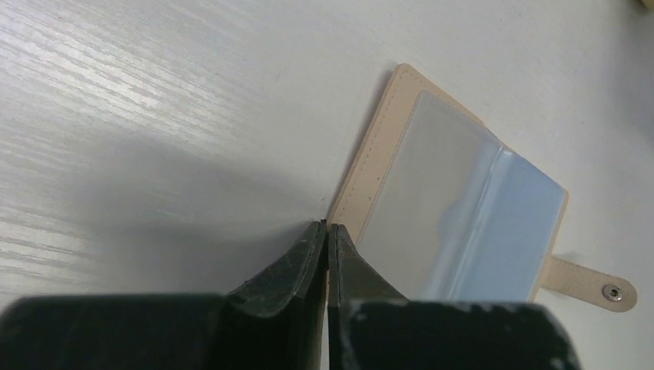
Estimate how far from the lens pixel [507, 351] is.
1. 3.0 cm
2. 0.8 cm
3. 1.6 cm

1.

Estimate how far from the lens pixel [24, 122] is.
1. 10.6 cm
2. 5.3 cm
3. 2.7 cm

1.

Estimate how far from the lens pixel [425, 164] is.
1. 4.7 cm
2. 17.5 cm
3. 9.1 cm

2.

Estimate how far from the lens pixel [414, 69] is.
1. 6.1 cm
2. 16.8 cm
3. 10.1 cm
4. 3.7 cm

2.

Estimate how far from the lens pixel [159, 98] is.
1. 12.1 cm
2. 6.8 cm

1.

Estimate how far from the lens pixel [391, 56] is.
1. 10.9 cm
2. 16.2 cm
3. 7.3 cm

2.

